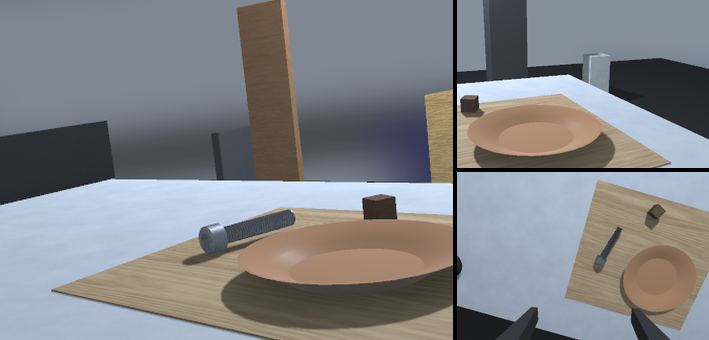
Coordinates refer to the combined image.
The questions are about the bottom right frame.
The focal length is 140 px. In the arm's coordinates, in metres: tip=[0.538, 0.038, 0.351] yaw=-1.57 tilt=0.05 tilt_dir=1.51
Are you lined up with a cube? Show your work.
Cube: at (656, 211)
Spot straight below the gripper: (590, 238)
Gap right in the image ≈ 0.173 m
Gap up in the image ≈ 0.080 m
Image right, in the arm's axes = (cos(yaw), sin(yaw)) = (cos(-1.57), sin(-1.57)) = (0.001, -1.000)
Image up, in the arm's axes = (-sin(yaw), cos(yaw)) = (1.000, 0.001)
Move = gap right * image right + gap up * image up = 0.173 * (0.001, -1.000) + 0.080 * (1.000, 0.001) = (0.080, -0.173) m
Target = tip + move = (0.538, 0.038) + (0.080, -0.173) = (0.618, -0.135) m
Distance to move = sqrt(0.080^2 + (-0.173)^2) = 0.191 m
Lined up (within 0.02 m)? 0.191 >= 0.02, so no
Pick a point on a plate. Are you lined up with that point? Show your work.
Plate: at (659, 278)
Spot straight below the gripper: (590, 238)
Gap right in the image ≈ 0.215 m
Gap up in the image ≈ -0.120 m
Image right, in the arm's axes = (cos(yaw), sin(yaw)) = (cos(-1.57), sin(-1.57)) = (0.001, -1.000)
Image up, in the arm's axes = (-sin(yaw), cos(yaw)) = (1.000, 0.001)
Move = gap right * image right + gap up * image up = 0.215 * (0.001, -1.000) + (-0.120) * (1.000, 0.001) = (-0.120, -0.215) m
Target = tip + move = (0.538, 0.038) + (-0.120, -0.215) = (0.418, -0.177) m
Distance to move = sqrt((-0.120)^2 + (-0.215)^2) = 0.246 m
Lined up (within 0.02 m)? 0.246 >= 0.02, so no
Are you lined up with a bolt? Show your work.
Bolt: at (606, 250)
Spot straight below the gripper: (590, 238)
Gap right in the image ≈ 0.047 m
Gap up in the image ≈ -0.030 m
Image right, in the arm's axes = (cos(yaw), sin(yaw)) = (cos(-1.57), sin(-1.57)) = (0.001, -1.000)
Image up, in the arm's axes = (-sin(yaw), cos(yaw)) = (1.000, 0.001)
Move = gap right * image right + gap up * image up = 0.047 * (0.001, -1.000) + (-0.030) * (1.000, 0.001) = (-0.030, -0.047) m
Target = tip + move = (0.538, 0.038) + (-0.030, -0.047) = (0.508, -0.009) m
Distance to move = sqrt((-0.030)^2 + (-0.047)^2) = 0.056 m
Lined up (within 0.02 m)? 0.056 >= 0.02, so no
